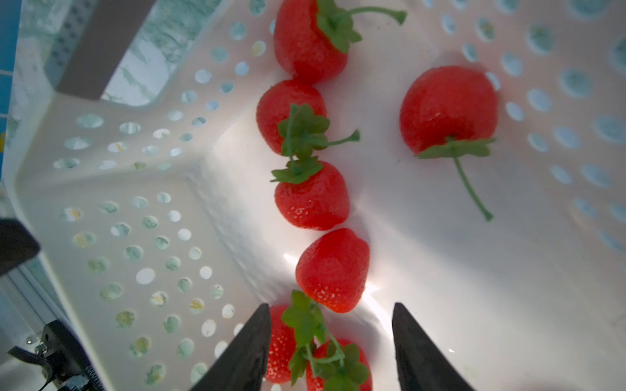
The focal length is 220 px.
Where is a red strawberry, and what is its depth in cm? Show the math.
Location: (333, 264)
Endpoints: (305, 250), (365, 282)
Size in the image = √((365 − 305)² + (282 − 250)²) = 68 px
Physical size ≈ 4.0 cm
Depth = focal length × physical size / size in the image = 220 × 4.0 / 68 = 12.9 cm
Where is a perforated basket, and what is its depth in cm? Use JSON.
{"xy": [172, 245], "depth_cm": 15.7}
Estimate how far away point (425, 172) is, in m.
0.13
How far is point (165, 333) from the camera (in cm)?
12.8
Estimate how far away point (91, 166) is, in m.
0.13
